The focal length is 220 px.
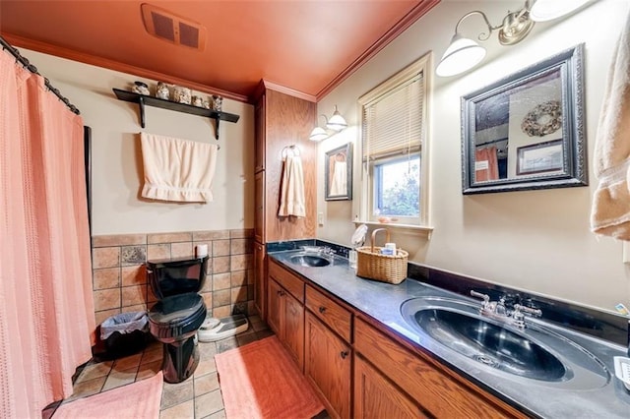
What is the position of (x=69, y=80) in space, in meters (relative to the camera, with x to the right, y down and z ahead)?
(-1.98, -1.04, 1.75)

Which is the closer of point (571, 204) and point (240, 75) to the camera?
point (571, 204)

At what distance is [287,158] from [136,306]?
190 centimetres

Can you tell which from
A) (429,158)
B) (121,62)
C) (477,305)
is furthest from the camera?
(121,62)

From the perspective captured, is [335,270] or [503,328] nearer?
[503,328]

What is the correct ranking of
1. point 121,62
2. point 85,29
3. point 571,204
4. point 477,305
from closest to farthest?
point 571,204, point 477,305, point 85,29, point 121,62

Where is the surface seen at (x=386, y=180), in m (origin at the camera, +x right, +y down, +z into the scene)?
(0.55, -0.22, 1.67)

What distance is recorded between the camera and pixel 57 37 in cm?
159

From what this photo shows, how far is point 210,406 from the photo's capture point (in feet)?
4.36

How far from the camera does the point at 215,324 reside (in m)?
2.08

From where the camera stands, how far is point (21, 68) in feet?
3.56

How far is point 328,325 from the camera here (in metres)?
1.18

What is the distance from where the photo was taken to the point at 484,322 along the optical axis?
0.91m

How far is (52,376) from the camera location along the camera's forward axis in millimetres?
1238

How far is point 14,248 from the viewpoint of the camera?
0.99 metres

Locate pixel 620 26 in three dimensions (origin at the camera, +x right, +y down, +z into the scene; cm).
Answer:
(101, -61, 72)

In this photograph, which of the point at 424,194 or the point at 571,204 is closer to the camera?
the point at 571,204

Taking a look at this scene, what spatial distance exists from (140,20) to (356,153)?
1758mm

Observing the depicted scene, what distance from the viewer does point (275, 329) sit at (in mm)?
1967

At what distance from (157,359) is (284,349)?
1.01m

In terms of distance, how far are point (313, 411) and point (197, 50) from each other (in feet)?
8.73

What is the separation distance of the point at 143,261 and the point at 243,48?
1.99 metres

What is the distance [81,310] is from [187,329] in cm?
73
